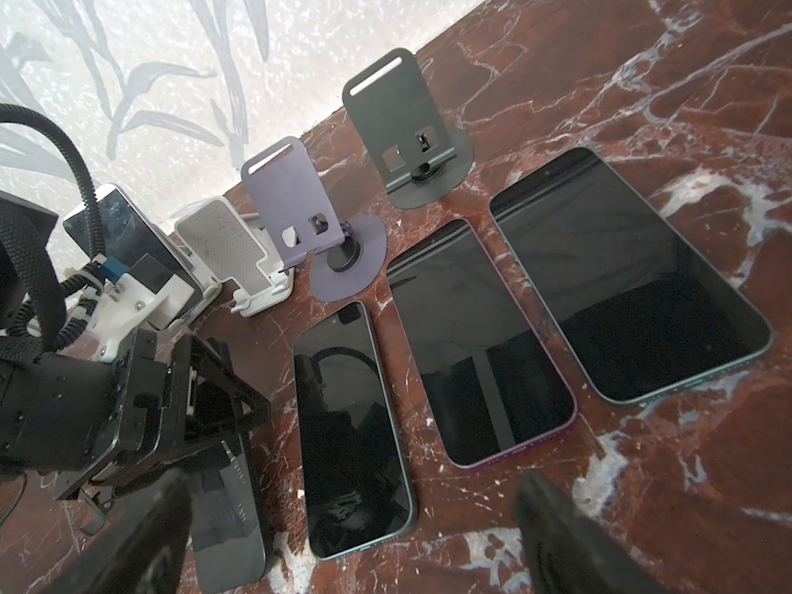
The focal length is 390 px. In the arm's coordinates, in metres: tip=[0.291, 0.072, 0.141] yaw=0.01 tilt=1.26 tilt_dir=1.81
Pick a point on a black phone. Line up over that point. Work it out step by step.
Black phone: pixel (229, 521)
Going straight down, the gripper lands at: (509, 551)
Error right in the image ≈ -0.176 m
Error up in the image ≈ 0.028 m
Image right, in the arm's axes = (cos(yaw), sin(yaw)) = (cos(0.01), sin(0.01)) = (1.000, 0.010)
Image up, in the arm's axes = (-sin(yaw), cos(yaw)) = (-0.010, 1.000)
Move = error right * image right + error up * image up = -0.176 * (1.000, 0.010) + 0.028 * (-0.010, 1.000) = (-0.176, 0.026) m
New position = tip + move = (0.291, 0.072) + (-0.176, 0.026) = (0.115, 0.098) m
Length of the move = sqrt((-0.176)^2 + 0.026^2) = 0.178 m
Lined up before the move (within 0.02 m)? 0.178 >= 0.02, so no
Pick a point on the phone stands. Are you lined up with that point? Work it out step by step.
Phone stands: pixel (288, 203)
Going straight down, the gripper lands at: (509, 551)
Error right in the image ≈ -0.083 m
Error up in the image ≈ 0.204 m
Image right, in the arm's axes = (cos(yaw), sin(yaw)) = (cos(0.01), sin(0.01)) = (1.000, 0.010)
Image up, in the arm's axes = (-sin(yaw), cos(yaw)) = (-0.010, 1.000)
Move = error right * image right + error up * image up = -0.083 * (1.000, 0.010) + 0.204 * (-0.010, 1.000) = (-0.085, 0.203) m
New position = tip + move = (0.291, 0.072) + (-0.085, 0.203) = (0.206, 0.275) m
Length of the move = sqrt((-0.085)^2 + 0.203^2) = 0.220 m
Lined up (within 0.02 m)? 0.220 >= 0.02, so no
